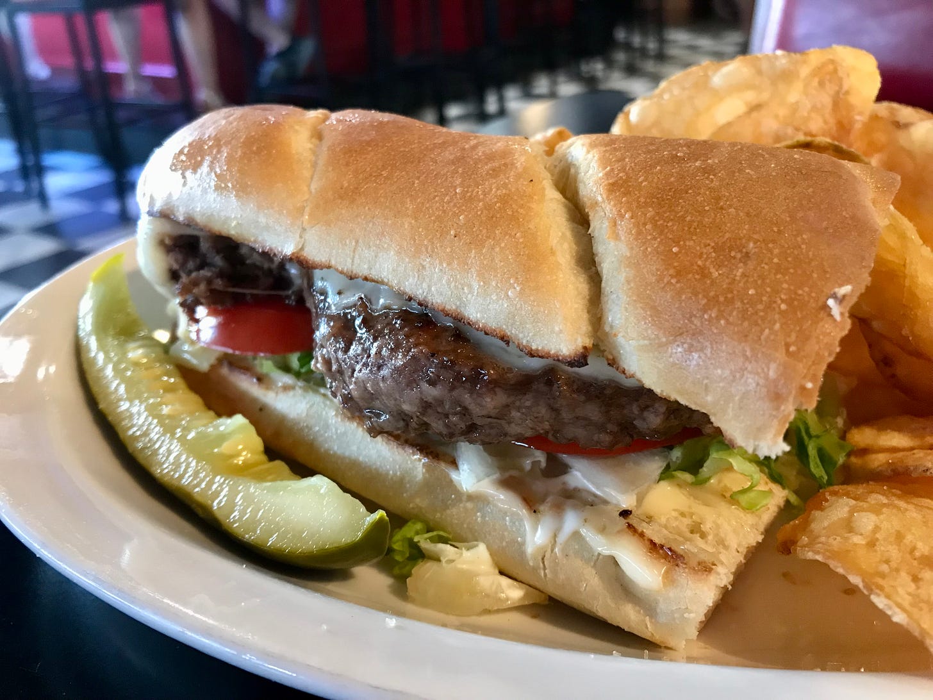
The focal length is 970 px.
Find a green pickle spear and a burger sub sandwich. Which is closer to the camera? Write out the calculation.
Green pickle spear: at (212, 446), depth ≈ 23.1 cm
Burger sub sandwich: at (519, 329), depth ≈ 19.2 cm
Comparison: 19.2 < 23.1
Closer: burger sub sandwich
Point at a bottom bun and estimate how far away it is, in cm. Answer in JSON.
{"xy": [564, 570], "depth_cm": 20.8}
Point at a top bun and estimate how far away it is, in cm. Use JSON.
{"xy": [531, 262], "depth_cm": 19.3}
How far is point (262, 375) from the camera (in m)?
0.266
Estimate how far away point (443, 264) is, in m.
0.202
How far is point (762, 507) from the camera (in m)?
0.214
